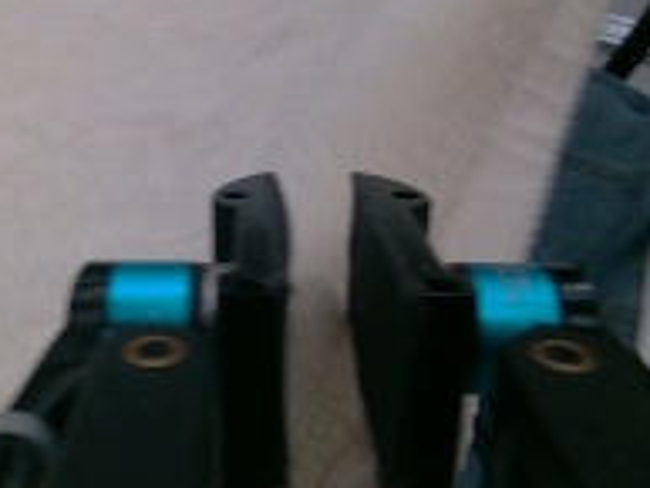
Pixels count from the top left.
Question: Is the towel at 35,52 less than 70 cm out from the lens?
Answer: yes

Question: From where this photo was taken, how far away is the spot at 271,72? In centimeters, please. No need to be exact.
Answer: 30 cm

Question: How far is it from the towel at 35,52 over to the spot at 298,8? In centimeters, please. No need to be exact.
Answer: 12 cm

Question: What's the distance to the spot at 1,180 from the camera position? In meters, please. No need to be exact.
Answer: 0.26 m

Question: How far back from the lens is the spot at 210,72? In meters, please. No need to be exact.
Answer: 0.30 m

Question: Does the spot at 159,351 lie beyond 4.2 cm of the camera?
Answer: yes

